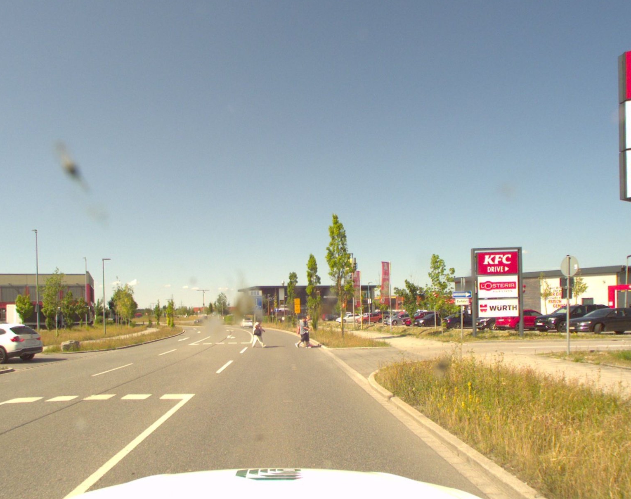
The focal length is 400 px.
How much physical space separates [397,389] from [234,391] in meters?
3.23

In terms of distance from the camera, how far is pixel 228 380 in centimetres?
919

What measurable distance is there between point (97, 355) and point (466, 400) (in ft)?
56.1

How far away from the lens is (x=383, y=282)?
38.0m

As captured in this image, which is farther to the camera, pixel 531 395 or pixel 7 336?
pixel 7 336

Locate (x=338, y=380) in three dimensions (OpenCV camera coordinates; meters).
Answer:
(0.53, 3.07, 9.36)

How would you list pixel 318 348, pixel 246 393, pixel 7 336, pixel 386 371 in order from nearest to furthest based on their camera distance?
1. pixel 246 393
2. pixel 386 371
3. pixel 7 336
4. pixel 318 348

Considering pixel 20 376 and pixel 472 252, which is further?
pixel 472 252

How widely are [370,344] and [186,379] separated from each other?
10881 mm

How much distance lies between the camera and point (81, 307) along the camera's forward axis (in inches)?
2066

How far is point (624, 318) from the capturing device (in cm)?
2374

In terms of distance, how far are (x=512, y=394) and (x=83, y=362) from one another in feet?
47.8

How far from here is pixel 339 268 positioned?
22.7m

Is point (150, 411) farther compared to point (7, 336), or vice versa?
point (7, 336)

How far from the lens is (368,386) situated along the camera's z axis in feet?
28.1

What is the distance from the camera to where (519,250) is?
21357 mm

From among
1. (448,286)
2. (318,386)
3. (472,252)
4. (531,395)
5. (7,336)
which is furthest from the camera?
(448,286)

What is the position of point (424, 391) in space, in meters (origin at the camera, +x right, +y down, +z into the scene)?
(1.80, 2.34, 6.71)

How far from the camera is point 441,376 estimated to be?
7.05 metres

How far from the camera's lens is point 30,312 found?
33759 millimetres

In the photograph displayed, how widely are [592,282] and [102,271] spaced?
55.3m

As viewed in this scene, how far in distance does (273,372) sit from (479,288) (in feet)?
45.2

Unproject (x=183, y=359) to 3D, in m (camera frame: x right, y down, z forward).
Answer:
(-4.88, 3.92, 13.76)
